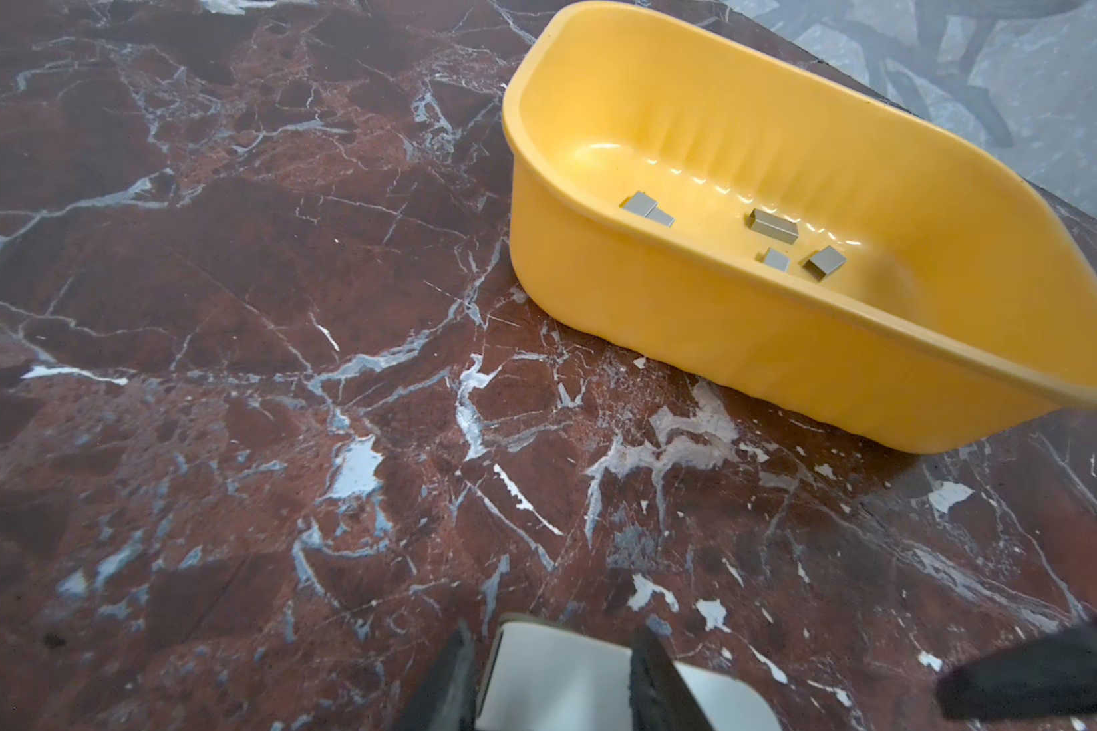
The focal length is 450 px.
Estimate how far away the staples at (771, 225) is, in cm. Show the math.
Physical span ≈ 3.0 cm
Edge pixels: (749, 217), (798, 235)
Apparent span = √((798 - 749)² + (235 - 217)²) = 52 px
Distance = focal length × physical span / apparent span = 450 × 3.0 / 52 = 26.0 cm
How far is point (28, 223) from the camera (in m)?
0.16
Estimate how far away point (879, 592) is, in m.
0.17
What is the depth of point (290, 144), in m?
0.22
